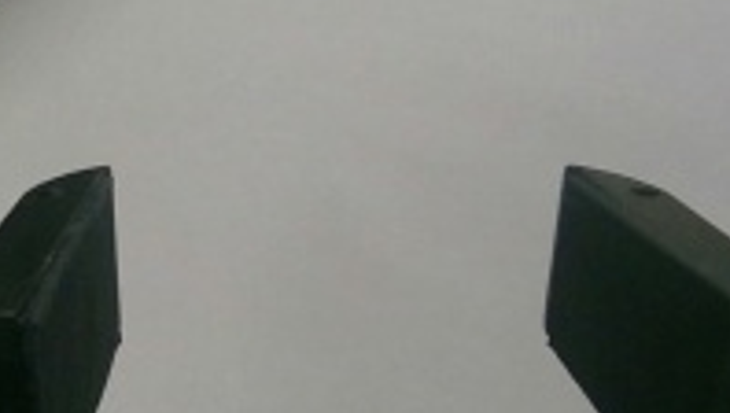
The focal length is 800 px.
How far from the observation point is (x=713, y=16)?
25.8cm

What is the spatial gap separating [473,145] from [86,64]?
0.504 ft

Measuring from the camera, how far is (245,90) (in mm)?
276

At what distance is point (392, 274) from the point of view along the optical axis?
22.5cm

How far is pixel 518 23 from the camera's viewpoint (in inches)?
10.66

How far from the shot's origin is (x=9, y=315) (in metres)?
0.066

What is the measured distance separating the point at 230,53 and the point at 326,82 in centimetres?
4.2

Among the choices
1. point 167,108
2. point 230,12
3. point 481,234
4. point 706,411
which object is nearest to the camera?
point 706,411

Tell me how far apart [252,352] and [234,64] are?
4.47 inches

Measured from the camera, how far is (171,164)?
0.262 metres

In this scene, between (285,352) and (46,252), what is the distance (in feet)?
0.471

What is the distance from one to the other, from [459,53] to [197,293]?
0.378ft

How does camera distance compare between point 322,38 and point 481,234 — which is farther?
point 322,38

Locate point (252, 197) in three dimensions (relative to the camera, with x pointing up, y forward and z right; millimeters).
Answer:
(3, 248, -36)

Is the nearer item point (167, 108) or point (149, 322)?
point (149, 322)

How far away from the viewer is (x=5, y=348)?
0.066 meters

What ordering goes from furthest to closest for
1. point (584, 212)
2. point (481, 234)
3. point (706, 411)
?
point (481, 234) → point (584, 212) → point (706, 411)

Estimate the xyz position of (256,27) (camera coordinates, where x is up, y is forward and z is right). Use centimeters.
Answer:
(6.6, 29.4, -4.1)

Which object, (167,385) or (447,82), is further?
(447,82)

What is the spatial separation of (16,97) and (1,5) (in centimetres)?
6.4

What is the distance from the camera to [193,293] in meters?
0.232

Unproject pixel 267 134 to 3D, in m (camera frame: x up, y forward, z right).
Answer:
(0.024, 0.262, -0.033)

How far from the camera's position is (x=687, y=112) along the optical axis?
0.785ft
